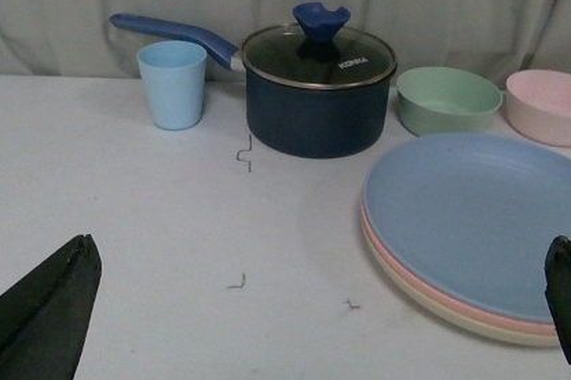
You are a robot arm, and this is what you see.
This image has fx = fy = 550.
In order to align with the blue plate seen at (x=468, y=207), should the arm translate left or right?
right
if the hand moves 20 inches straight ahead, does it still fall short of the blue plate
no
